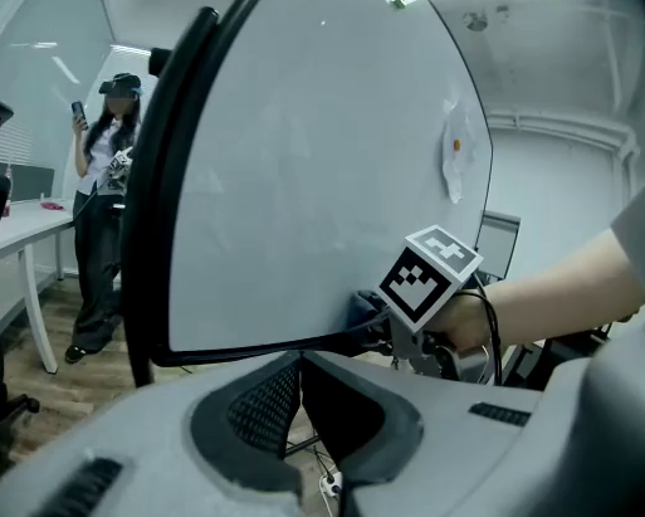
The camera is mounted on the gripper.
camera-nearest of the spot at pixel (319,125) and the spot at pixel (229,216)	the spot at pixel (229,216)
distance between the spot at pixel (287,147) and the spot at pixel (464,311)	0.228 meters
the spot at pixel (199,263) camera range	0.145 meters
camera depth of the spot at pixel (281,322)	0.223 meters
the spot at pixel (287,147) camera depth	0.165 meters
